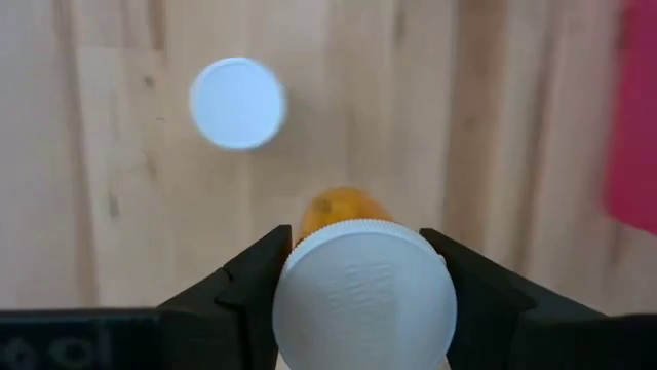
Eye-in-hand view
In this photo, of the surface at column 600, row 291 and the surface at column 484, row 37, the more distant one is the surface at column 600, row 291.
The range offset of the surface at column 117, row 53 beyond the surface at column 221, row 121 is 0.05 m.
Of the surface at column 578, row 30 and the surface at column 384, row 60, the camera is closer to the surface at column 384, row 60.
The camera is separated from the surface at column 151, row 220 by 0.19 m.
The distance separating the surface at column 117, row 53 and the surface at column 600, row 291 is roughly 0.41 m.
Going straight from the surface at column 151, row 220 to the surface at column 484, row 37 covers 0.25 m.
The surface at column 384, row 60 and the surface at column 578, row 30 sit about 0.16 m from each other.
